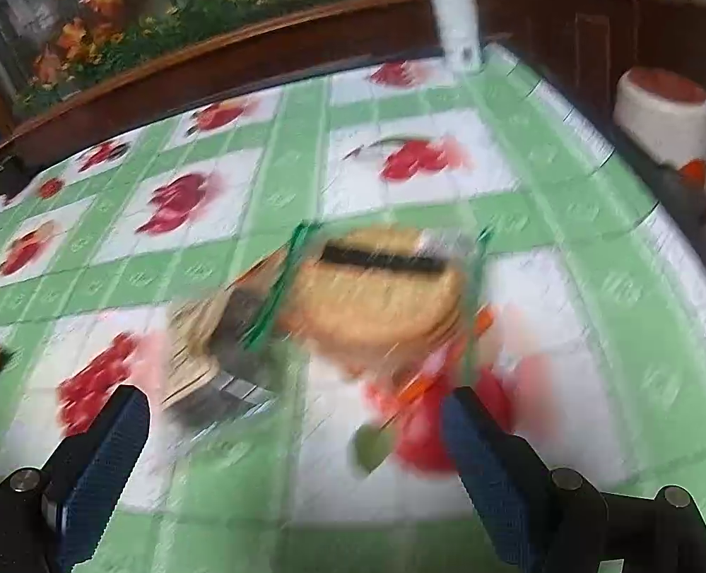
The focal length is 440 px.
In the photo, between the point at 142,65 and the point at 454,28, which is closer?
the point at 454,28

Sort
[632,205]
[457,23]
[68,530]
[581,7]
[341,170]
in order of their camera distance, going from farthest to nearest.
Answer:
[581,7], [457,23], [341,170], [632,205], [68,530]

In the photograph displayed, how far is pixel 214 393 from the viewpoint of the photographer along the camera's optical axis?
0.552ft

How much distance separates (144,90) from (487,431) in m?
1.298

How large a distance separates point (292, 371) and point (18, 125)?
153.8cm

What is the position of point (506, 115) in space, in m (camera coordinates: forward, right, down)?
(0.339, 0.136, -0.144)

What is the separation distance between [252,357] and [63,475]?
0.390ft

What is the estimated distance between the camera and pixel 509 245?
0.771ft

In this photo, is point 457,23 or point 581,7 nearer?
point 457,23

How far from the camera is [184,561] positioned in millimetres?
144

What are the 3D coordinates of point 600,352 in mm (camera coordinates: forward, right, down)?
(176, 115, 31)

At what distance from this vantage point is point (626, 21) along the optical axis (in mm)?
838

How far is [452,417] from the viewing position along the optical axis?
108mm

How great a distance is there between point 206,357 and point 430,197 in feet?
0.590

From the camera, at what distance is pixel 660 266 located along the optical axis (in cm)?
19.5

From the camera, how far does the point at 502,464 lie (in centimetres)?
8.1

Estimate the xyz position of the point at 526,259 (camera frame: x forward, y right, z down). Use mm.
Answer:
(225, 96, -14)

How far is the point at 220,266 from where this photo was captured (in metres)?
0.274

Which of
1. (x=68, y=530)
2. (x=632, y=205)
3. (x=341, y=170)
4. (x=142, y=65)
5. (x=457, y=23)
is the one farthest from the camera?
(x=142, y=65)

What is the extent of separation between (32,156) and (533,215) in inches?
61.02

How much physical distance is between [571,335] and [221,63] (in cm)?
115.1

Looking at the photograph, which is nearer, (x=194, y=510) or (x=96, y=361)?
(x=194, y=510)

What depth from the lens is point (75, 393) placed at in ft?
0.707
